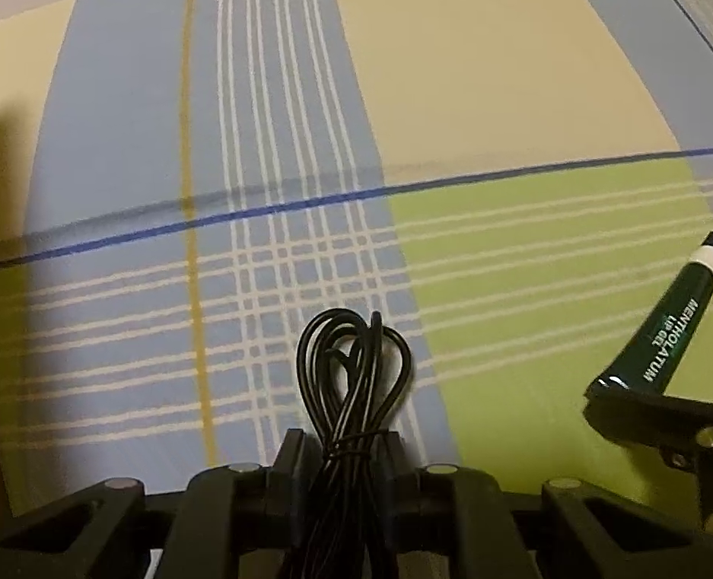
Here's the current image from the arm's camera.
Is the camera closer to pixel (345, 440) than to pixel (135, 188)? Reply YES or NO. -> YES
Is the camera closer to pixel (304, 386) than to pixel (499, 31)? Reply YES or NO. -> YES
Is the camera closer to pixel (320, 557) than to pixel (585, 236)? Reply YES or NO. -> YES
What's the camera's distance to pixel (359, 221)? Measure in cm. Just the number. -> 20.5
how far between pixel (585, 236) and pixel (304, 386)
Measure in cm. Just the number. -> 12.3
